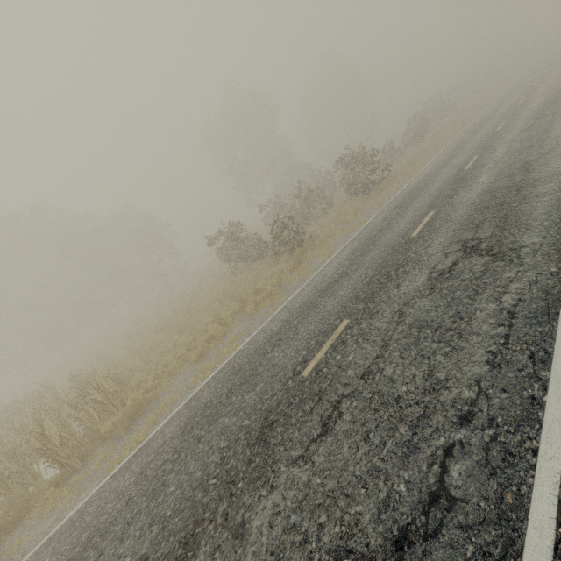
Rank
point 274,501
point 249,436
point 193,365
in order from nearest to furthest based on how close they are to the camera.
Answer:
point 274,501
point 249,436
point 193,365

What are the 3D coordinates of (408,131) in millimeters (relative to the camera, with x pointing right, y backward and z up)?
(12980, -28547, 15210)

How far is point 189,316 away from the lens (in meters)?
15.9

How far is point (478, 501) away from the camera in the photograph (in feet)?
8.82

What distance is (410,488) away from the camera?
3.04 metres

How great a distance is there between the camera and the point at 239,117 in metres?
35.0

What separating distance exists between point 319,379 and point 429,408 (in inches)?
79.5

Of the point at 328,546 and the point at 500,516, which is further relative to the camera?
the point at 328,546

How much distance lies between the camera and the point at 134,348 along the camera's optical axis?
17.0 metres

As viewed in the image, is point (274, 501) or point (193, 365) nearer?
point (274, 501)

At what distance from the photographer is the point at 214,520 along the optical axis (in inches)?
154

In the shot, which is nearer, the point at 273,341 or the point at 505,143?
the point at 273,341

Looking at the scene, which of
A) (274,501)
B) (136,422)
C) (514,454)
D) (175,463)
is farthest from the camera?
(136,422)

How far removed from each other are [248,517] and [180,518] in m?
1.33

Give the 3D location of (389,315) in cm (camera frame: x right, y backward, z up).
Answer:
(229, -588, -73)

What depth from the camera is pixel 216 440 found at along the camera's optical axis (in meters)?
5.39

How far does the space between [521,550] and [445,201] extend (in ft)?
32.4

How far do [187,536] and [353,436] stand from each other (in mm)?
2721

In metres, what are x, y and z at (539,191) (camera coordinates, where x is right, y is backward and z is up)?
(6.57, -7.11, 2.26)

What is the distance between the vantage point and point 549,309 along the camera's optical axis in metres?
4.09

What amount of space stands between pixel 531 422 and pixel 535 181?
24.9ft
